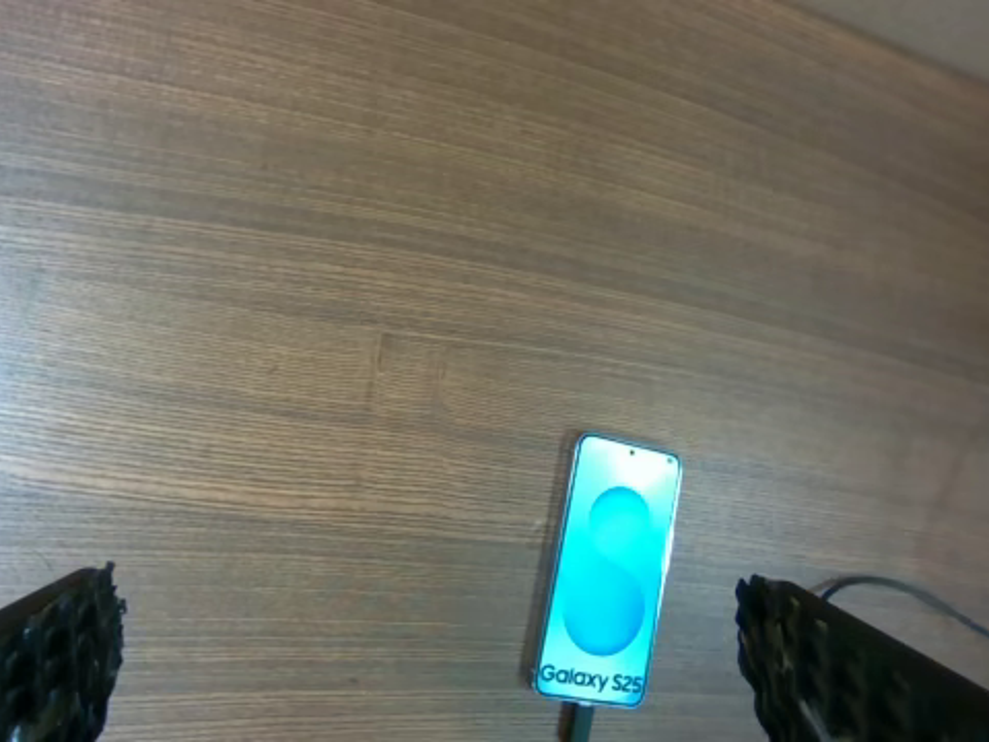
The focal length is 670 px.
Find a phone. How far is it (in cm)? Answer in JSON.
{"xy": [623, 485], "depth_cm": 38.9}
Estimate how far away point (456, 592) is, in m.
0.361
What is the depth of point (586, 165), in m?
0.411
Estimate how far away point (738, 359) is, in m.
0.433
